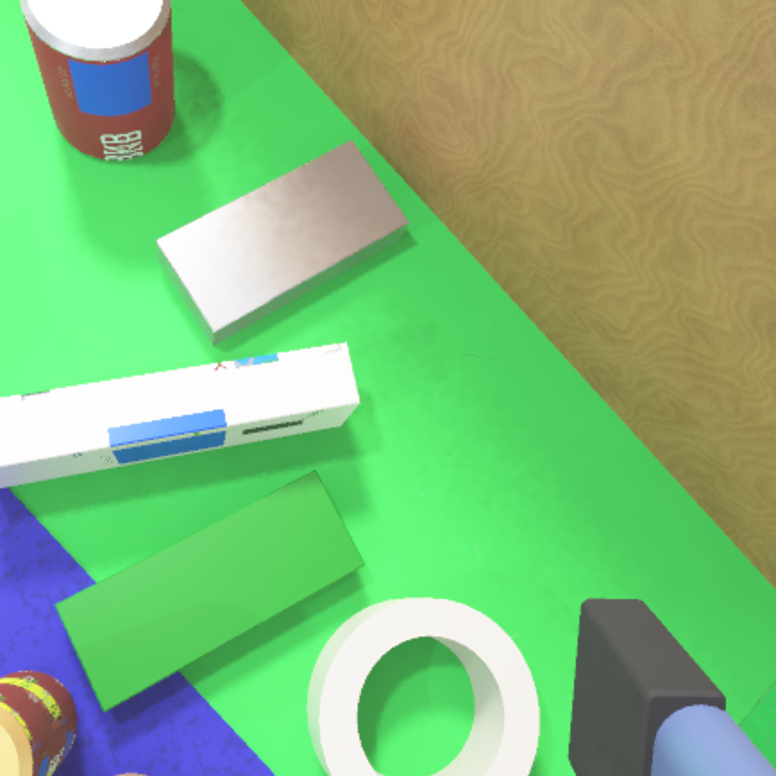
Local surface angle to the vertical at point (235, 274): 90 deg
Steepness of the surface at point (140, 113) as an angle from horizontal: 90 deg
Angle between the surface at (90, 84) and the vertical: 0 deg
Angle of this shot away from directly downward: 19 deg
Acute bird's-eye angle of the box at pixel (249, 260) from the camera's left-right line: 34 deg
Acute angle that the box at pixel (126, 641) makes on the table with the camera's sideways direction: 29 deg
